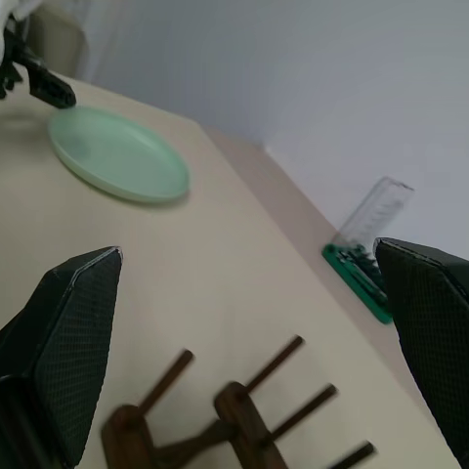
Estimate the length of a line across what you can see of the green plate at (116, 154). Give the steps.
Actual size ≈ 19.3 cm
Opposite edges: (50, 122), (187, 190)
Size in pixels = √((187 - 50)² + (190 - 122)²) = 153 px
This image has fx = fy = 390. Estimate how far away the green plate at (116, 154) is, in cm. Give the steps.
Depth = focal length × actual size / size in pixels = 390 × 19.3 / 153 = 49.2 cm
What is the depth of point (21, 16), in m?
0.356
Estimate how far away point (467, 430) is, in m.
0.067
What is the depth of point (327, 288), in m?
0.557
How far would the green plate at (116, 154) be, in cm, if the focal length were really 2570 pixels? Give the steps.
Depth = focal length × actual size / size in pixels = 2570 × 19.3 / 153 = 324.2 cm
